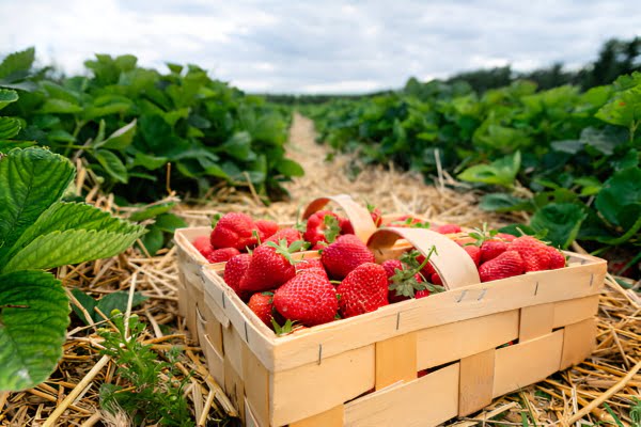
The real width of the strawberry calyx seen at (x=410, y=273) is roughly 0.038 m.
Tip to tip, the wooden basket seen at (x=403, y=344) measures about 0.283 m.
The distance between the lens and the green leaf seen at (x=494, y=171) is 0.877 m.
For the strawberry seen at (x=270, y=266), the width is 0.033 m.
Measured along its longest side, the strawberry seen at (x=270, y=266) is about 0.058 m.
